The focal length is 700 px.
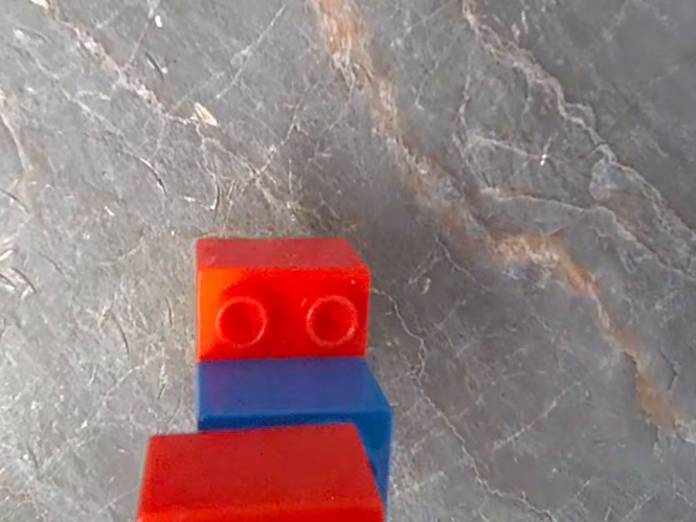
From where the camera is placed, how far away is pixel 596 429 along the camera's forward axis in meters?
0.222

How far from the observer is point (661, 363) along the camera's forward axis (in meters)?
0.220

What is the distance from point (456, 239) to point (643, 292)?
0.058 metres

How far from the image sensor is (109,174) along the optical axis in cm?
17.0

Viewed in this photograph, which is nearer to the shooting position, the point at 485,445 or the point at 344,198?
the point at 344,198

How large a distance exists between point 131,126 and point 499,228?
3.97 inches

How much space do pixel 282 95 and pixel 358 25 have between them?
0.025m

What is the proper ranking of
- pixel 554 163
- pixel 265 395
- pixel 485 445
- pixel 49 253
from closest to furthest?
1. pixel 265 395
2. pixel 49 253
3. pixel 554 163
4. pixel 485 445

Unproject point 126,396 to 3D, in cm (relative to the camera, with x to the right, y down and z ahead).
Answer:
(-6.1, 3.4, 18.8)

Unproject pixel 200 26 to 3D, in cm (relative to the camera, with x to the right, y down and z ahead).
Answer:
(-3.6, -5.3, 16.5)

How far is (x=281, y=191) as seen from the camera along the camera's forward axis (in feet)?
0.593

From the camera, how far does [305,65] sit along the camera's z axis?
173mm

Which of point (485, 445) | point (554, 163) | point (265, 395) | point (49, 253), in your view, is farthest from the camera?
point (485, 445)

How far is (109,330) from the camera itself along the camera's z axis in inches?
7.13

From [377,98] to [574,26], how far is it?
0.053 m

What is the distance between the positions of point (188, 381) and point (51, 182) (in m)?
0.062

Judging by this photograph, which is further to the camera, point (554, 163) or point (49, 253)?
point (554, 163)

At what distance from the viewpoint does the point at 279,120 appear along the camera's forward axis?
0.176 m

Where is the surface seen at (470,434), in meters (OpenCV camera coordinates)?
(0.034, 0.046, 0.214)

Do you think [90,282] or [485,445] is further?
[485,445]

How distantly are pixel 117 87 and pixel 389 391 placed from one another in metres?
0.107

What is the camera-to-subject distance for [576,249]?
204 mm

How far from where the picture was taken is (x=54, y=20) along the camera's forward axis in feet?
0.515
